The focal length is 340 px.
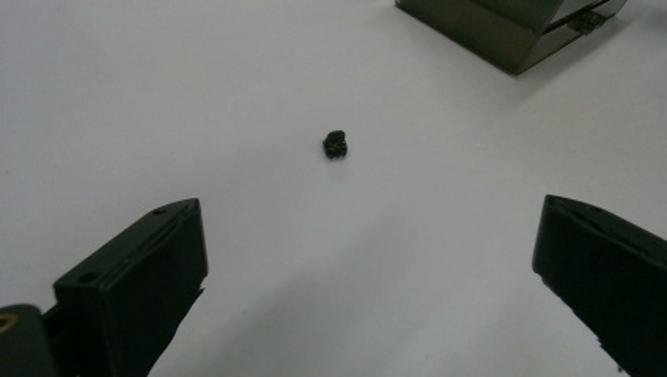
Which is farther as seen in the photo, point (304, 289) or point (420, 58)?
point (420, 58)

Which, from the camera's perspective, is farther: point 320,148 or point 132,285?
point 320,148

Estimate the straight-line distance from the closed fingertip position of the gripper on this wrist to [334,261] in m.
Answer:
0.047

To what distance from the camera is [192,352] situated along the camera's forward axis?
0.405 feet

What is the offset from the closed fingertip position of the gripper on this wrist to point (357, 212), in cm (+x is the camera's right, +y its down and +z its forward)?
(0.2, 0.4, 5.7)

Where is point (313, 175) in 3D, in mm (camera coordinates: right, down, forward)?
(-11, -7, 181)

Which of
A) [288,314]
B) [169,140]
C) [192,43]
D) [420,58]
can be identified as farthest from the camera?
[420,58]

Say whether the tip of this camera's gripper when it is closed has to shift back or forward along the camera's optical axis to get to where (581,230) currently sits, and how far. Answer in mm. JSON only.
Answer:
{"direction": "back", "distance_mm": 40}

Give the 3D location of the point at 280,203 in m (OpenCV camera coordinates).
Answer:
(-0.026, 0.007, 0.168)

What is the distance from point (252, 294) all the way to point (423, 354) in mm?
72

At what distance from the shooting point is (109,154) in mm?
172

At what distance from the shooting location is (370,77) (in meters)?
0.242

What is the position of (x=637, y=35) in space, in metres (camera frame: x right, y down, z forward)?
(0.315, -0.159, 0.352)

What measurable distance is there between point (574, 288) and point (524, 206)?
122mm

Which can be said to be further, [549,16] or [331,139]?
[549,16]

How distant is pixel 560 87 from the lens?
0.268 metres

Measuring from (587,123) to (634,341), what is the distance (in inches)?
9.07

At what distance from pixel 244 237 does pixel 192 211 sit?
74 millimetres

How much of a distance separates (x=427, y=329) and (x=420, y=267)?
27 mm

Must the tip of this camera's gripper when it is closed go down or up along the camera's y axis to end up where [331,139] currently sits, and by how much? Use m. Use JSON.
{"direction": "up", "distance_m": 0.035}

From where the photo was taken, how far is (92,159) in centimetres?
16.9

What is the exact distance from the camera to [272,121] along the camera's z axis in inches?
7.96

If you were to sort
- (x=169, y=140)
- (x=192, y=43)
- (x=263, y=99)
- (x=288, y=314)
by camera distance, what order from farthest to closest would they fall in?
(x=192, y=43) > (x=263, y=99) > (x=169, y=140) > (x=288, y=314)

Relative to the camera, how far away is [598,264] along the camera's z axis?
7.0cm

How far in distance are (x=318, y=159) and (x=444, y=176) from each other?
72 mm

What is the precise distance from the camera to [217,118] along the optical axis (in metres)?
0.198

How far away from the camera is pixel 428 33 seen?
0.963ft
